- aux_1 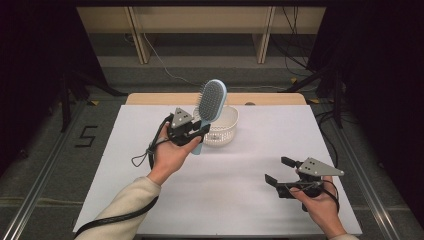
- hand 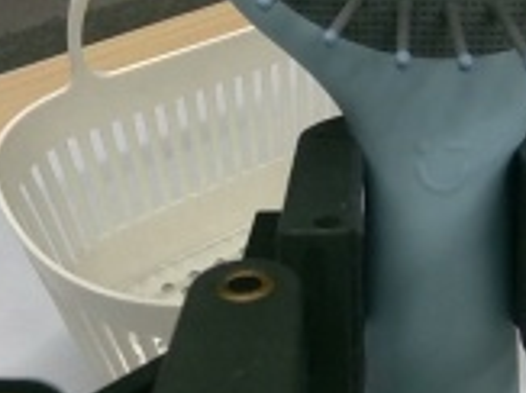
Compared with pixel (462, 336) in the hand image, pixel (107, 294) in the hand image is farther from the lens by four inches.
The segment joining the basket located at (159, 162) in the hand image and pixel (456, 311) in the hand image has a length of eight inches.
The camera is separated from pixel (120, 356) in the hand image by eight inches.
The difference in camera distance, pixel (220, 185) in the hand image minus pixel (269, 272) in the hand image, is nine inches.
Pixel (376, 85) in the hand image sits three inches from the camera.
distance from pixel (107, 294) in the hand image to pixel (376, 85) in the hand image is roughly five inches
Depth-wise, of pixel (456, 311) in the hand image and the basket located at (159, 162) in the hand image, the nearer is pixel (456, 311) in the hand image.
